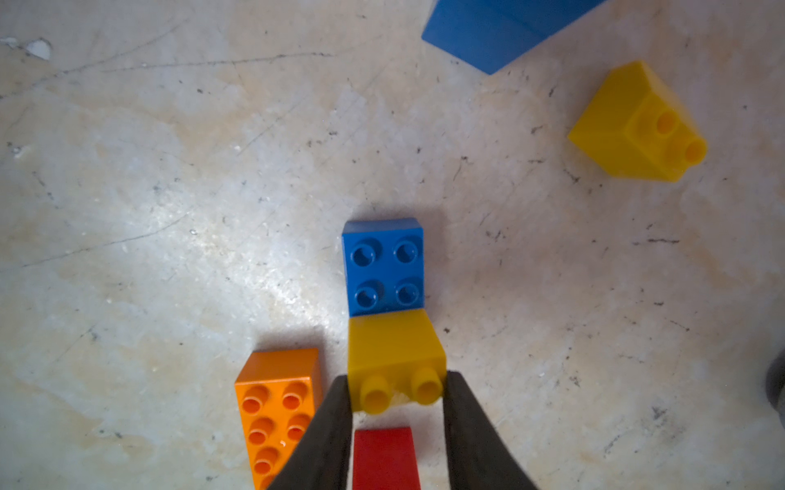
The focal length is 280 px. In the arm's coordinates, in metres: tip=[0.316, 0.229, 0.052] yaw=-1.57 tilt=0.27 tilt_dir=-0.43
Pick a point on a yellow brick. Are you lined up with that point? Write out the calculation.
Yellow brick: pixel (395, 343)
Where the gripper would land: (396, 397)
Offset right in the picture: about 0.000 m
Offset up in the picture: about 0.018 m
Picture right, in the arm's axes = (cos(yaw), sin(yaw)) = (cos(-1.57), sin(-1.57)) = (0.001, -1.000)
Picture up, in the arm's axes = (-sin(yaw), cos(yaw)) = (1.000, 0.001)
Move = offset right * picture right + offset up * picture up = 0.000 * (0.001, -1.000) + 0.018 * (1.000, 0.001) = (0.018, 0.000) m
Target = tip + move = (0.316, 0.229) + (0.018, 0.000) = (0.334, 0.229) m
Distance to move = sqrt(0.018^2 + 0.000^2) = 0.018 m
Lined up (within 0.02 m)? 0.018 < 0.02, so yes
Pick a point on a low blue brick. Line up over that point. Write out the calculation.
Low blue brick: pixel (383, 268)
Where the gripper would land: (396, 397)
Offset right in the picture: about -0.003 m
Offset up in the picture: about 0.037 m
Picture right, in the arm's axes = (cos(yaw), sin(yaw)) = (cos(-1.57), sin(-1.57)) = (0.001, -1.000)
Picture up, in the arm's axes = (-sin(yaw), cos(yaw)) = (1.000, 0.001)
Move = offset right * picture right + offset up * picture up = -0.003 * (0.001, -1.000) + 0.037 * (1.000, 0.001) = (0.037, 0.003) m
Target = tip + move = (0.316, 0.229) + (0.037, 0.003) = (0.353, 0.232) m
Distance to move = sqrt(0.037^2 + 0.003^2) = 0.037 m
Lined up before moving (within 0.02 m)? 0.037 >= 0.02, so no
